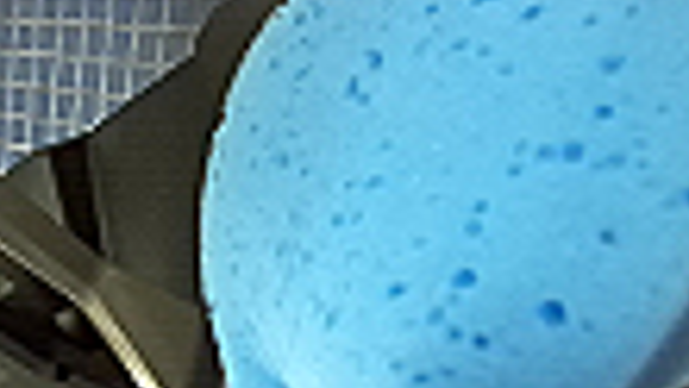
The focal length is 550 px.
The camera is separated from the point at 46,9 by 0.825 meters.
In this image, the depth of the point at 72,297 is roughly 0.287 meters.
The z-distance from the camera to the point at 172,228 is 0.500 meters.
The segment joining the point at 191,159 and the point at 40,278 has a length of 0.226 meters.
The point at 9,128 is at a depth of 0.862 meters.
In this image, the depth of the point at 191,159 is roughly 0.502 meters.
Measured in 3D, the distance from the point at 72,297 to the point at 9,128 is 0.718 meters.
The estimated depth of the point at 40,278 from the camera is 0.293 meters.
